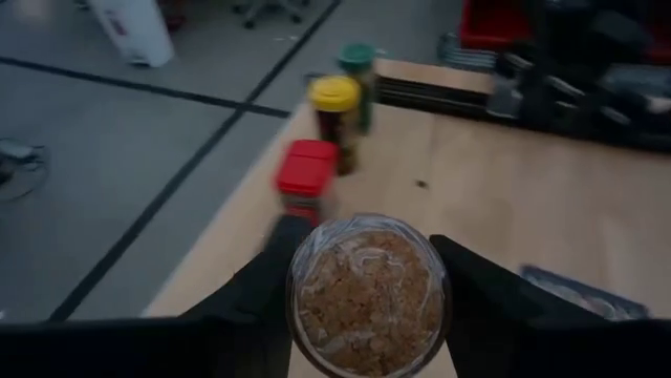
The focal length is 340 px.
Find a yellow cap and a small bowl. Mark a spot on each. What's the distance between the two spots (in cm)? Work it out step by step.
Yellow cap: at (333, 89), depth ≈ 33.0 cm
Small bowl: at (339, 230), depth ≈ 8.2 cm
Offset across the image ≈ 10.9 cm
Depth offset = 33.0 − 8.2 = 24.8 cm
Distance = √(offset across the image² + depth offset²) = √(10.9² + 24.8²) = 27.1 cm
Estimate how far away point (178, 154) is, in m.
1.827
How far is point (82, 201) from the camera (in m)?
1.642
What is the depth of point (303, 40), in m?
2.630
